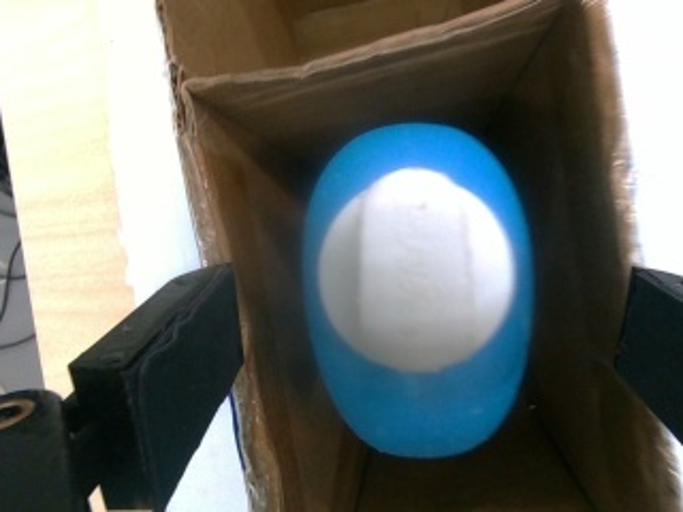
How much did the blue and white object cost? The photo doesn't show its price, so I can't tell.
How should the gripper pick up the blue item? Reach down into the box with the jaws open, grip it gently by its sides and lift it straight up.
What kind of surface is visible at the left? Light-coloured wood.
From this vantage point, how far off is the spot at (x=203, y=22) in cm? Around 13.3 centimetres
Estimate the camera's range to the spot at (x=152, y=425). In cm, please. Around 6.6 centimetres
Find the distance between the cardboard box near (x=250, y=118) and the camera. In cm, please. Around 13.3 centimetres
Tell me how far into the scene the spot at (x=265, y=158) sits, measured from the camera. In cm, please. Around 15.6 centimetres
